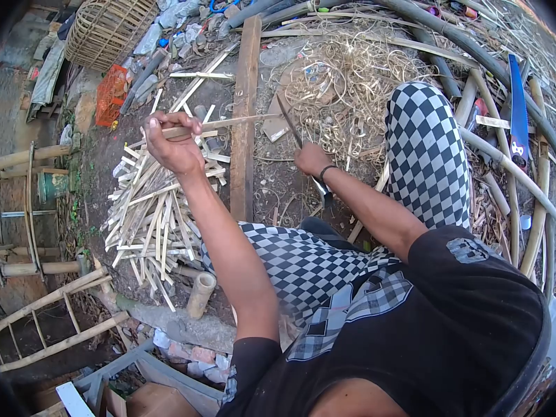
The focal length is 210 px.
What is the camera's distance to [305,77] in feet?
2.078

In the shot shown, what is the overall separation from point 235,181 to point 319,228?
0.319 metres

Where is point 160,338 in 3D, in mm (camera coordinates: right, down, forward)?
(-637, 703, 864)

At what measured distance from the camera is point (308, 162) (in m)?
0.490

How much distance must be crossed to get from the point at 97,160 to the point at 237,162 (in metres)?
1.238

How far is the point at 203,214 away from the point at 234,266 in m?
0.099

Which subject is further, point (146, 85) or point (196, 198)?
point (146, 85)

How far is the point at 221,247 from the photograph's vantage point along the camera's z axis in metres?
0.338

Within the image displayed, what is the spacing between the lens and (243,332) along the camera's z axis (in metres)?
0.310

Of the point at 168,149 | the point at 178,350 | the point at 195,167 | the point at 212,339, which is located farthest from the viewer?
the point at 178,350

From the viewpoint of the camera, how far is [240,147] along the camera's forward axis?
700 millimetres

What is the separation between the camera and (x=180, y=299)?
3.030 feet

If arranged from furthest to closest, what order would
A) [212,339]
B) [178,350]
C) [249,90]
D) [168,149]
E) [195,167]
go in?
[178,350] > [212,339] > [249,90] > [195,167] > [168,149]

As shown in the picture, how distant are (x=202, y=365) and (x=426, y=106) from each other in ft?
4.259

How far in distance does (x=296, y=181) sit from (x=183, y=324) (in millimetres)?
833

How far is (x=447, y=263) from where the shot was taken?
18.9 centimetres

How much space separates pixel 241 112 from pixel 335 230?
1.692 feet

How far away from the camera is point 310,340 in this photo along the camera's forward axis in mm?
250

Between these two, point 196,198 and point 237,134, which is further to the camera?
point 237,134

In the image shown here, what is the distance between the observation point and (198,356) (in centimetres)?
80.4

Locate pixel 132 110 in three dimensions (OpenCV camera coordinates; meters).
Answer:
(-0.930, -0.613, 1.018)

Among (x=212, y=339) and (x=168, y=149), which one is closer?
(x=168, y=149)

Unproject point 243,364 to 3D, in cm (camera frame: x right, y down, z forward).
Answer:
(-5.2, 23.3, 25.4)
